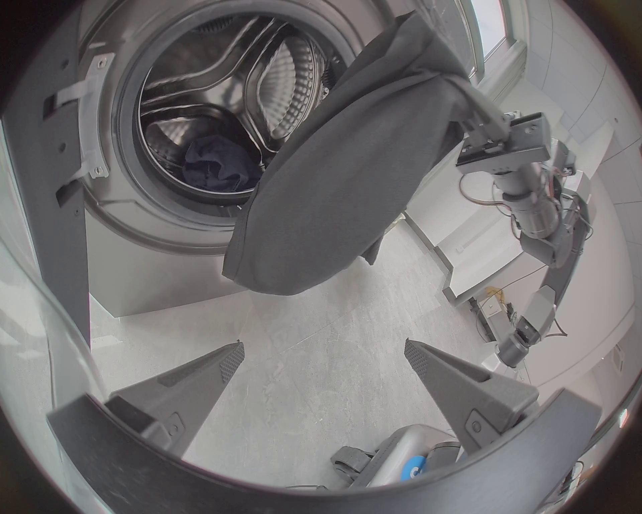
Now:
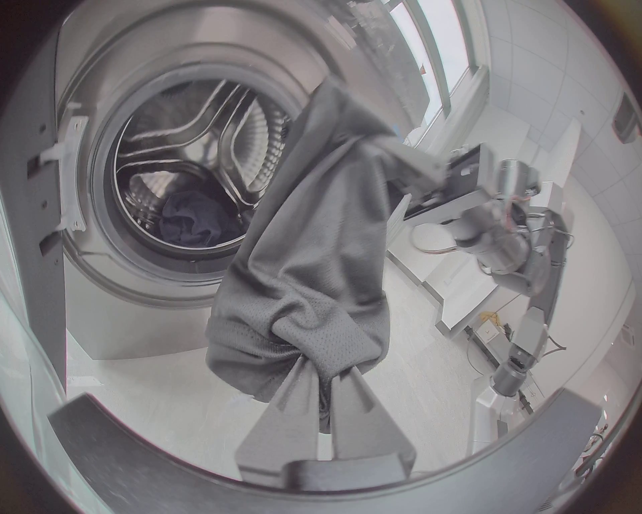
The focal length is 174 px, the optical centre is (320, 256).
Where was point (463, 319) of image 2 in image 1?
[470, 289]
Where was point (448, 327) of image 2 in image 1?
[455, 295]
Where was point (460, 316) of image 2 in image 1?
[467, 286]
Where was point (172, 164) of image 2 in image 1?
[192, 109]
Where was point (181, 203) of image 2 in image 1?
[204, 149]
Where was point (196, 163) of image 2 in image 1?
[218, 107]
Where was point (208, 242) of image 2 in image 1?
[236, 187]
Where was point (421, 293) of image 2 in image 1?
[431, 258]
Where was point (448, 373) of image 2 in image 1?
[450, 338]
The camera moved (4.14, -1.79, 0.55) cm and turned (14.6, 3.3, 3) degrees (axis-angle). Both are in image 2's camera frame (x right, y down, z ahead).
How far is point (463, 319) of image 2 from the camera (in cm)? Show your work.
In image 1: (470, 289)
Lens distortion: too large to triangulate
Depth by eye ≈ 130.8 cm
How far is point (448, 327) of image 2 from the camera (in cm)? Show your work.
In image 1: (455, 295)
Lens distortion: too large to triangulate
Depth by eye ≈ 137.6 cm
